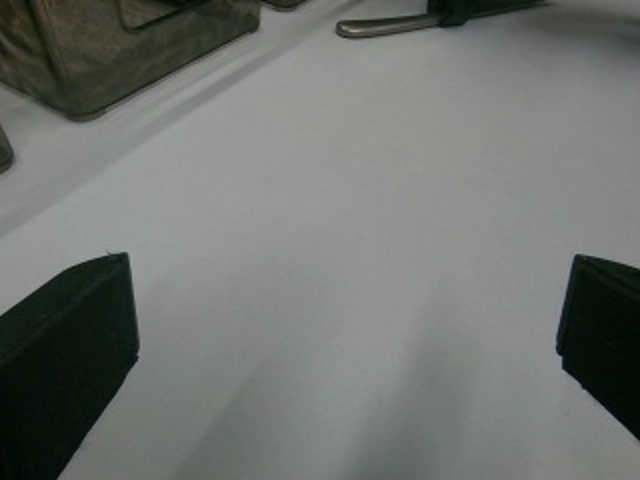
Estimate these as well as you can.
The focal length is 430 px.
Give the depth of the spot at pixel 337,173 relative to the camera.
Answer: roughly 0.200 m
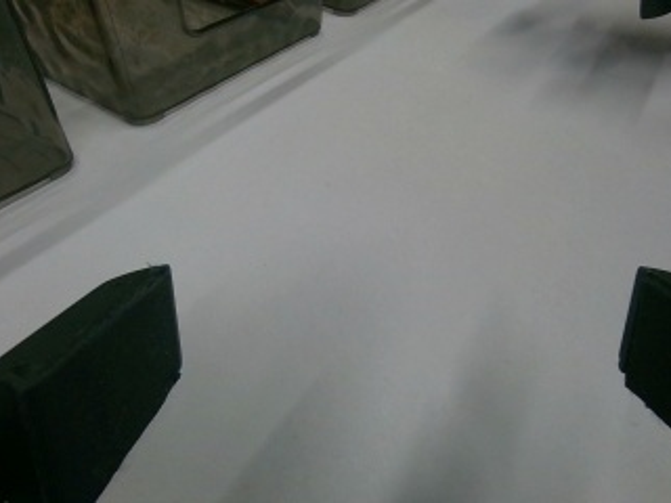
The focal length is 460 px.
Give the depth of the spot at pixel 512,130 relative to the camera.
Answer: roughly 0.236 m
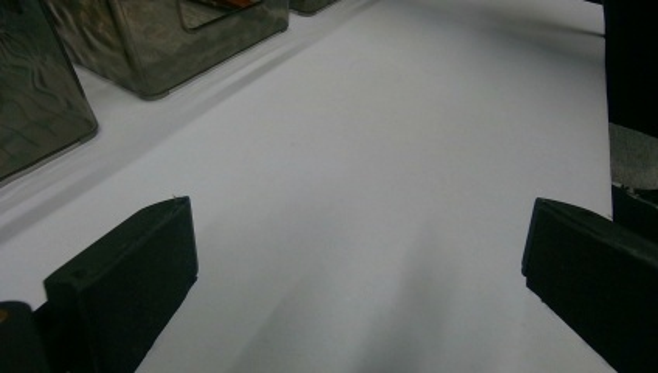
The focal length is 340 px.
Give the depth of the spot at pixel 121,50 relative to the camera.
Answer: roughly 0.185 m
